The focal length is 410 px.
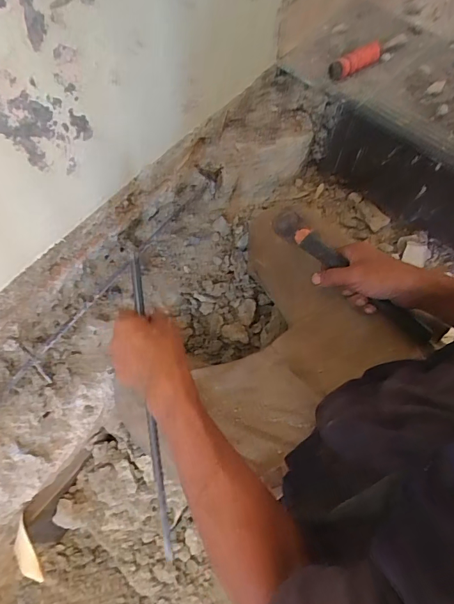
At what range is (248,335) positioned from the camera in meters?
0.79

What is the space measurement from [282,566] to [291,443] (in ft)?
0.70

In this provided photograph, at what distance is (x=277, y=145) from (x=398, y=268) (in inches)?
16.27

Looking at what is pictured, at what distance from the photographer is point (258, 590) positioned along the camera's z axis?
315mm

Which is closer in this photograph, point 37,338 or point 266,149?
point 37,338

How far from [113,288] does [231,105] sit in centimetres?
39.7

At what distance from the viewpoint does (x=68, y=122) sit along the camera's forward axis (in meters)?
0.47

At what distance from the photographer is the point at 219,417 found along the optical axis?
570mm

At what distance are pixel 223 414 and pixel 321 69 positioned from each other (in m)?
0.75

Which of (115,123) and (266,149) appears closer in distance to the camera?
(115,123)

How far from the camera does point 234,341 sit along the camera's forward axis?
79.3 cm

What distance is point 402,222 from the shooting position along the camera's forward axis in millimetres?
847

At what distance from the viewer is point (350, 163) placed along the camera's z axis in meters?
0.84

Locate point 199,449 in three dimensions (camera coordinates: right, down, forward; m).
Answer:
(-0.025, 0.138, 0.383)

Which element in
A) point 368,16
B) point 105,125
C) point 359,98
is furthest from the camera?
point 368,16

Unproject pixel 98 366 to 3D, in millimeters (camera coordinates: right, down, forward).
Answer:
(-231, 115, 738)

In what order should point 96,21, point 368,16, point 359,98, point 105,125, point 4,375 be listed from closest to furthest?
point 96,21
point 105,125
point 4,375
point 359,98
point 368,16

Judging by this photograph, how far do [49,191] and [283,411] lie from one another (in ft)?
1.37

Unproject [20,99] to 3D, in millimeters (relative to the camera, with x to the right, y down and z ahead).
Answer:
(-206, -202, 409)

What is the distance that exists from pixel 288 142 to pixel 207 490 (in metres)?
0.68

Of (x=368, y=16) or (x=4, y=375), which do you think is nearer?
(x=4, y=375)

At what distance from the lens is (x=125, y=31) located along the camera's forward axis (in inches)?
17.87

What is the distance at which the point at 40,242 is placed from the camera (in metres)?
0.55
